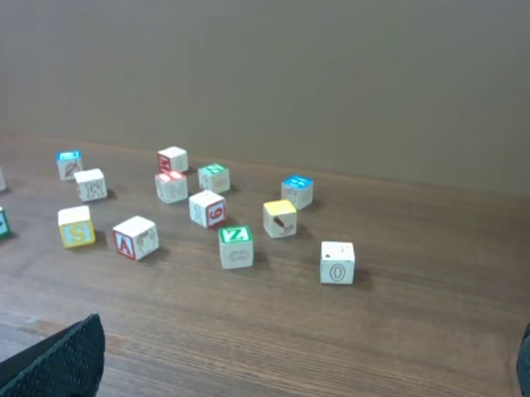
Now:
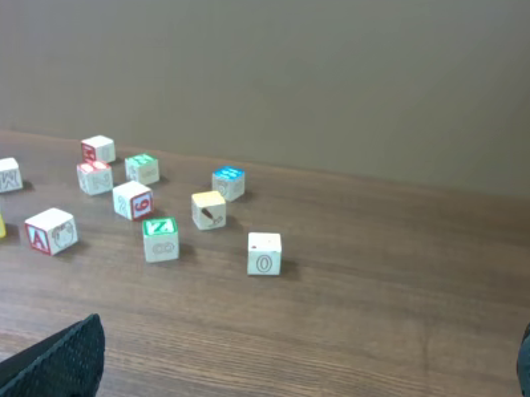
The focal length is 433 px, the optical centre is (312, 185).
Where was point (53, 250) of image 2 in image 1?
[138, 255]
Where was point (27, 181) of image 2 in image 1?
[110, 190]
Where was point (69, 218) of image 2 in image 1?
[151, 225]
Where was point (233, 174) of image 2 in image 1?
[301, 183]
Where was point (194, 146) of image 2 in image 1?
[261, 156]
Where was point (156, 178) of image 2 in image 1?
[227, 187]
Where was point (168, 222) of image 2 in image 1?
[242, 230]
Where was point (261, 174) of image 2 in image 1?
[327, 183]
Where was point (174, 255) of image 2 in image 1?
[249, 262]
